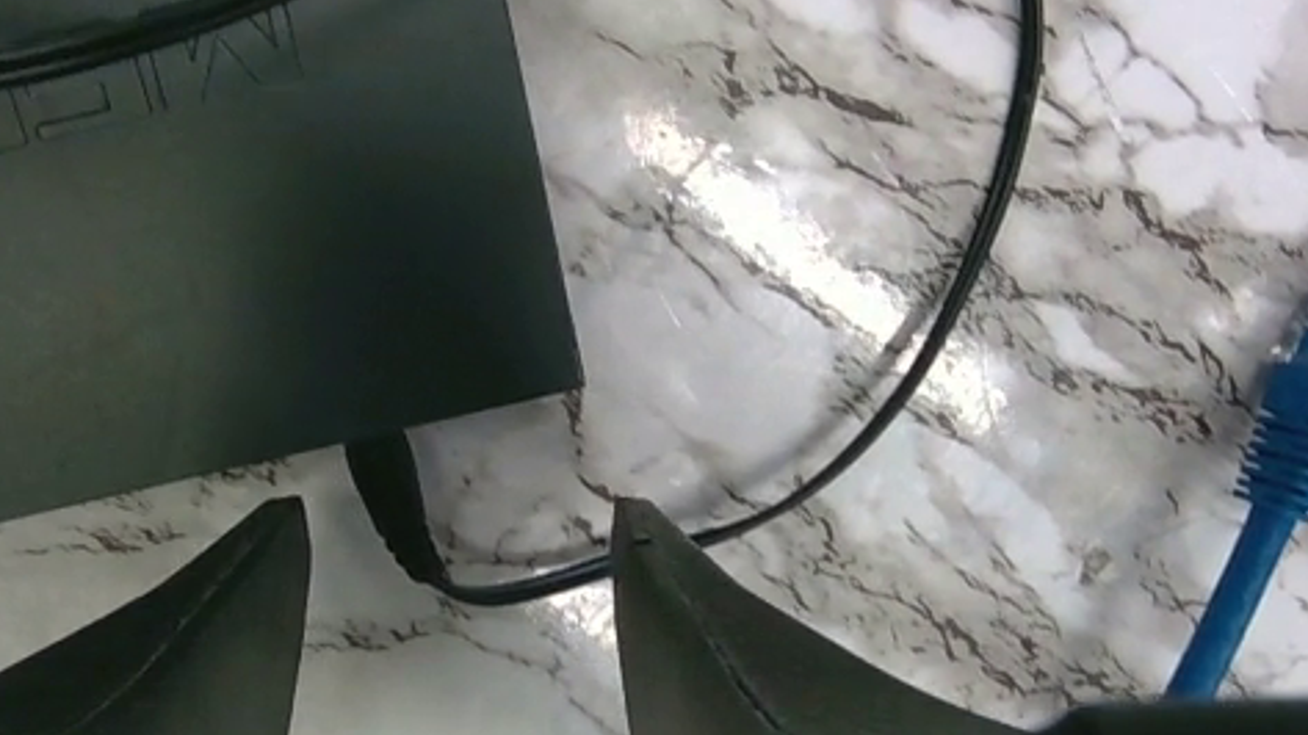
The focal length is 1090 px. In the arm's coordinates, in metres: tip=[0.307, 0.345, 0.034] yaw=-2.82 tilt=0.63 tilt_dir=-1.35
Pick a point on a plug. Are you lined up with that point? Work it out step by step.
Plug: pixel (391, 493)
Going straight down, the gripper lands at: (451, 486)
Offset right in the image ≈ -0.009 m
Offset up in the image ≈ 0.002 m
Image right, in the arm's axes = (cos(yaw), sin(yaw)) = (cos(-2.82), sin(-2.82)) = (-0.949, -0.316)
Image up, in the arm's axes = (-sin(yaw), cos(yaw)) = (0.316, -0.949)
Move = offset right × image right + offset up × image up = -0.009 × (-0.949, -0.316) + 0.002 × (0.316, -0.949) = (0.009, 0.001) m
New position = tip + move = (0.307, 0.345) + (0.009, 0.001) = (0.316, 0.346) m
Length of the move = √(0.009² + 0.001²) = 0.009 m
Lined up (within 0.02 m)? 0.009 < 0.02, so yes
